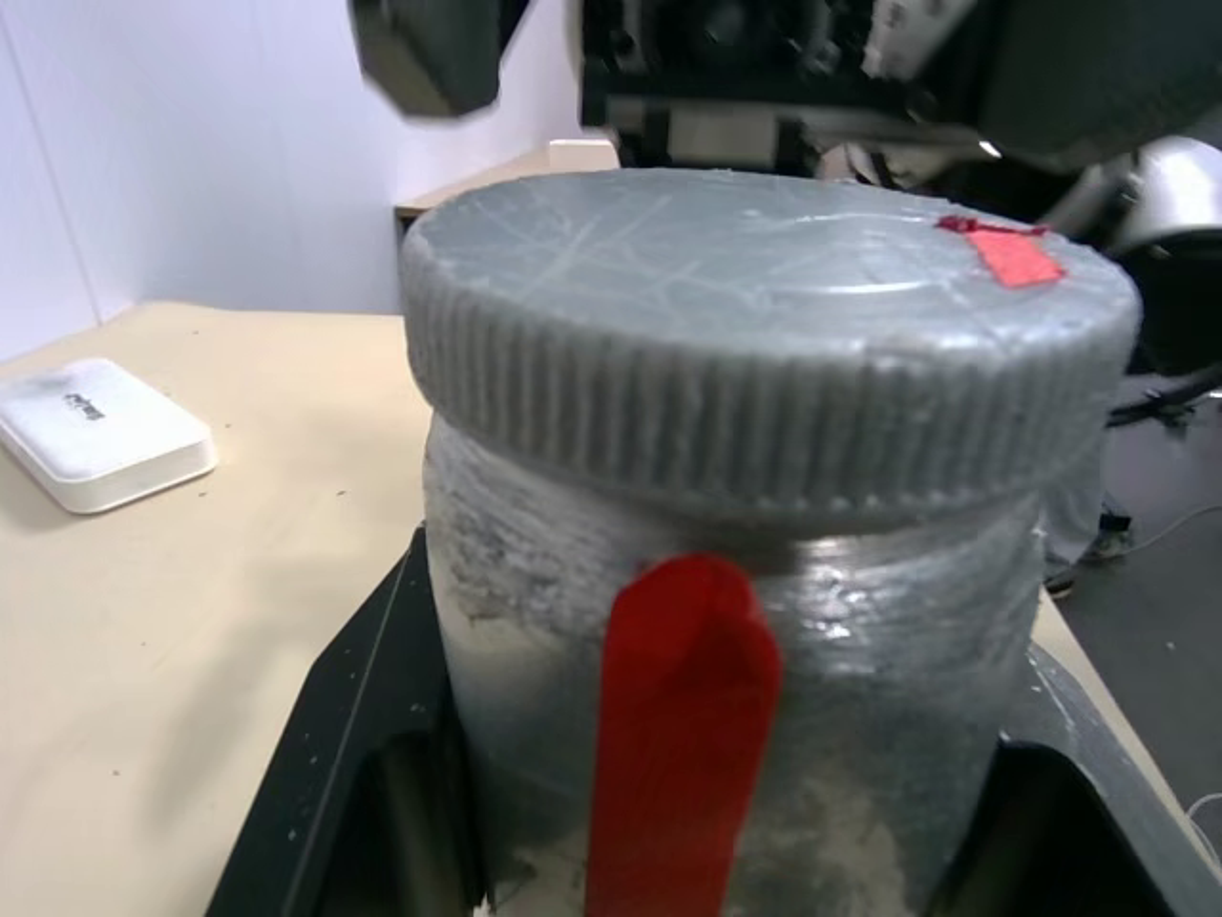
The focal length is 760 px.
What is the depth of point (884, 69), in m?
0.120
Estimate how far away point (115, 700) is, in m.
0.267
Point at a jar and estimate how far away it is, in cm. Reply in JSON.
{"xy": [783, 377], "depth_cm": 5.0}
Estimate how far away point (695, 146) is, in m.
0.140
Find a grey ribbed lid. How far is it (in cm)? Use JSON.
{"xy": [718, 405], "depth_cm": 5.1}
